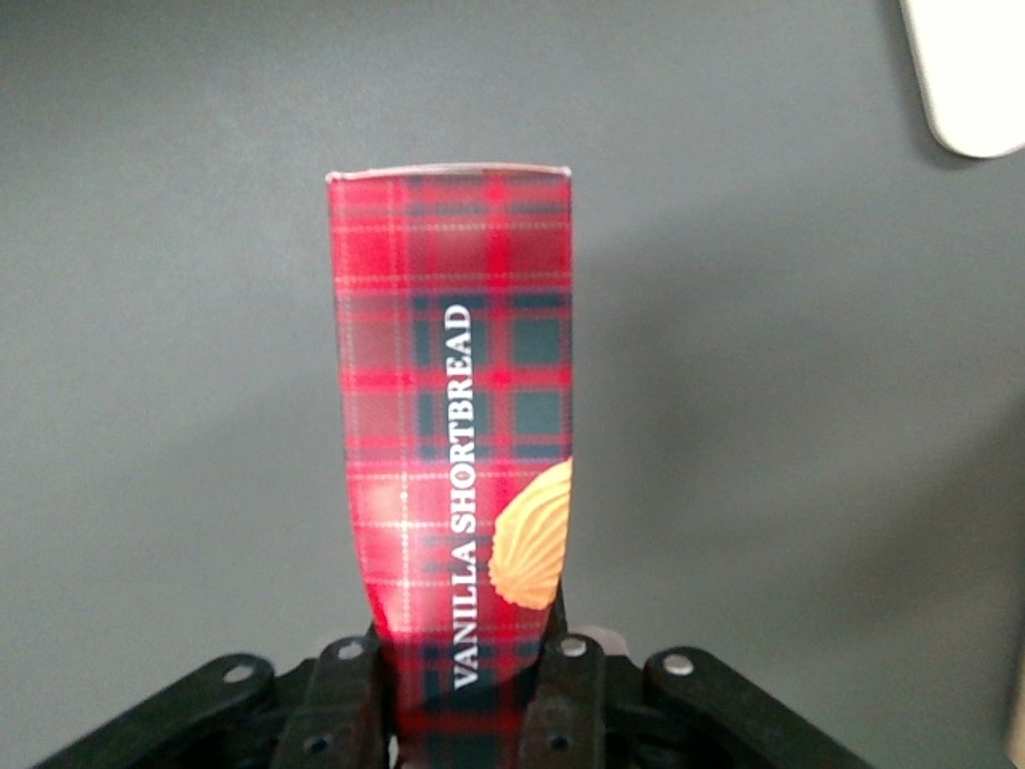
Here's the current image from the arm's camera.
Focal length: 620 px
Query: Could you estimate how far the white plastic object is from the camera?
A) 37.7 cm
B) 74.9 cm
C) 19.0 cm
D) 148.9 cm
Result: A
